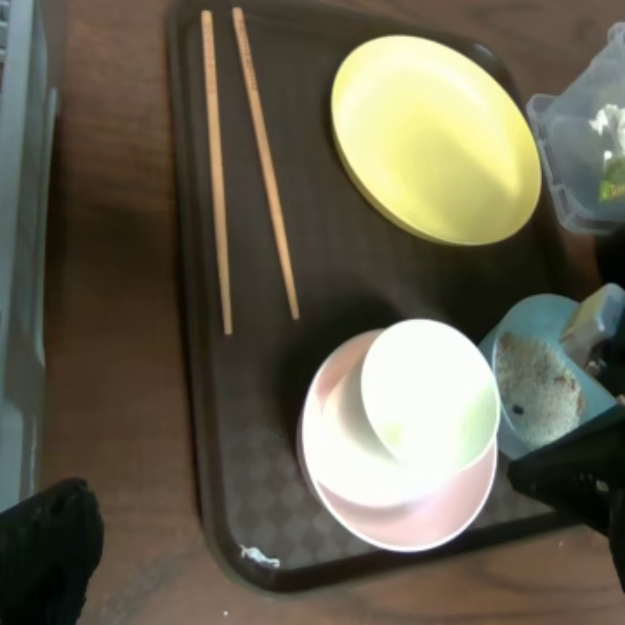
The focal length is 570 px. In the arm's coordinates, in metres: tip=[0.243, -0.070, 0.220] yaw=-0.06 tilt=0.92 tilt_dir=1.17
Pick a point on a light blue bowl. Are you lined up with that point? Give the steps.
Light blue bowl: pixel (539, 318)
Where the gripper would land if lowered vertically: (168, 532)
Error right in the picture ≈ 0.220 m
Error up in the picture ≈ 0.138 m
Picture right, in the arm's axes = (cos(yaw), sin(yaw)) = (cos(-0.06), sin(-0.06)) = (0.998, -0.060)
Picture up, in the arm's axes = (-sin(yaw), cos(yaw)) = (0.060, 0.998)
Move = error right × picture right + error up × picture up = 0.220 × (0.998, -0.060) + 0.138 × (0.060, 0.998) = (0.228, 0.125) m
Goal = tip + move = (0.243, -0.070) + (0.228, 0.125) = (0.471, 0.055) m
Length of the move = √(0.228² + 0.125²) = 0.260 m
Lined up (within 0.02 m)? 0.260 ≥ 0.02, so no
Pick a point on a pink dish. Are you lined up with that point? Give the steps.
Pink dish: pixel (410, 526)
Where the gripper would land if lowered vertically: (168, 532)
Error right in the picture ≈ 0.123 m
Error up in the picture ≈ 0.004 m
Picture right, in the arm's axes = (cos(yaw), sin(yaw)) = (cos(-0.06), sin(-0.06)) = (0.998, -0.060)
Picture up, in the arm's axes = (-sin(yaw), cos(yaw)) = (0.060, 0.998)
Move = error right × picture right + error up × picture up = 0.123 × (0.998, -0.060) + 0.004 × (0.060, 0.998) = (0.123, -0.003) m
Goal = tip + move = (0.243, -0.070) + (0.123, -0.003) = (0.366, -0.073) m
Length of the move = √(0.123² + (-0.003)²) = 0.123 m
Lined up (within 0.02 m)? 0.123 ≥ 0.02, so no
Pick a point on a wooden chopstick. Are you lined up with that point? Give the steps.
Wooden chopstick: pixel (268, 164)
Where the gripper would land if lowered vertically: (168, 532)
Error right in the picture ≈ 0.034 m
Error up in the picture ≈ 0.232 m
Picture right, in the arm's axes = (cos(yaw), sin(yaw)) = (cos(-0.06), sin(-0.06)) = (0.998, -0.060)
Picture up, in the arm's axes = (-sin(yaw), cos(yaw)) = (0.060, 0.998)
Move = error right × picture right + error up × picture up = 0.034 × (0.998, -0.060) + 0.232 × (0.060, 0.998) = (0.048, 0.229) m
Goal = tip + move = (0.243, -0.070) + (0.048, 0.229) = (0.291, 0.159) m
Length of the move = √(0.048² + 0.229²) = 0.234 m
Lined up (within 0.02 m)? 0.234 ≥ 0.02, so no
